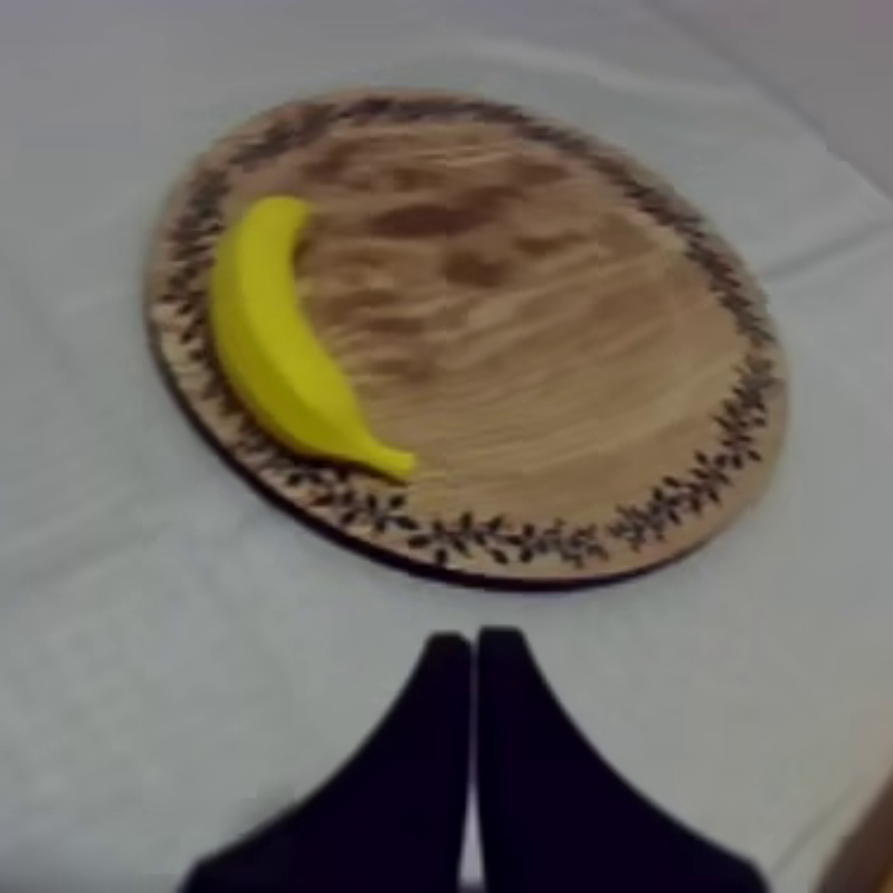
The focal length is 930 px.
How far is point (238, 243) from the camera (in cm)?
35.0
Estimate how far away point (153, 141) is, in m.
0.418
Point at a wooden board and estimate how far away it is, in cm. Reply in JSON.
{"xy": [537, 305], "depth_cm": 43.0}
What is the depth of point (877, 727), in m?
0.358
